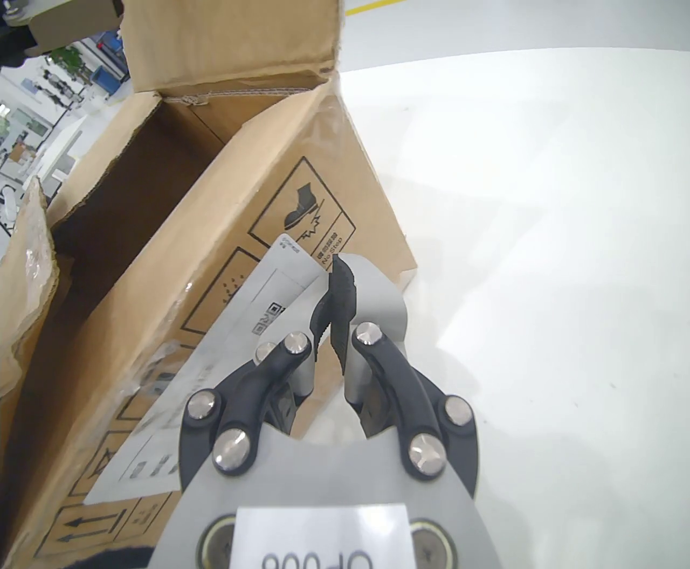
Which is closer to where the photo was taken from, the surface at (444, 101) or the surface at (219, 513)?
The surface at (219, 513)
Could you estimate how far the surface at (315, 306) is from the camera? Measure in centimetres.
10.4cm
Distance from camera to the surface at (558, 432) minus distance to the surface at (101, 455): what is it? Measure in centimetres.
4.0cm
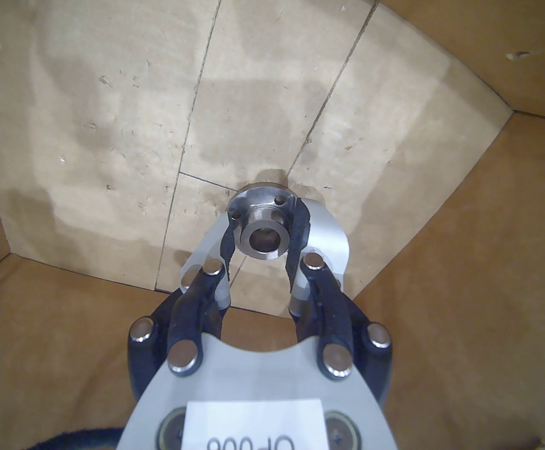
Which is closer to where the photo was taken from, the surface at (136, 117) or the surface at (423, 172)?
The surface at (136, 117)
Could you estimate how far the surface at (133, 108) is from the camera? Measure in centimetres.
9.9cm
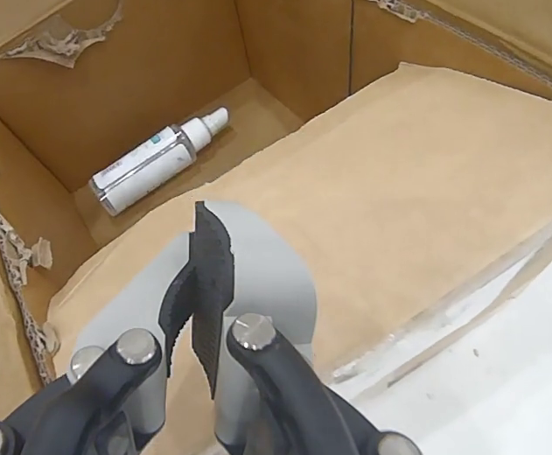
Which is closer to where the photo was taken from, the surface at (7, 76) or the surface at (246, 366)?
The surface at (246, 366)
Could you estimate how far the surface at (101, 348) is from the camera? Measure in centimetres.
8.1cm
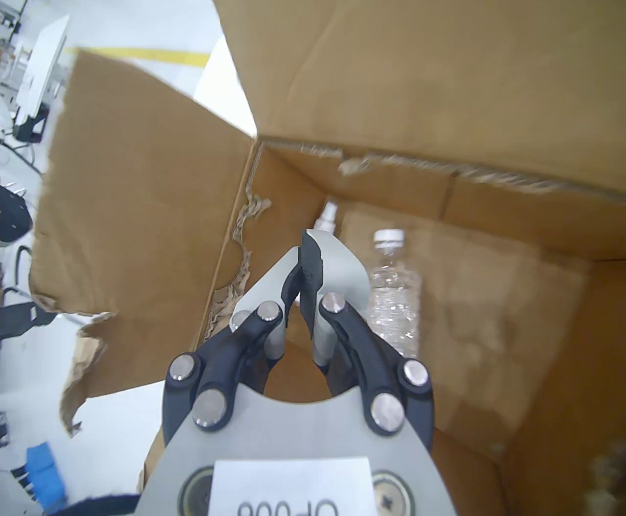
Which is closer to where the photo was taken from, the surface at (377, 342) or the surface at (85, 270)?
The surface at (377, 342)
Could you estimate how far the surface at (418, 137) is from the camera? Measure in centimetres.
13.3cm
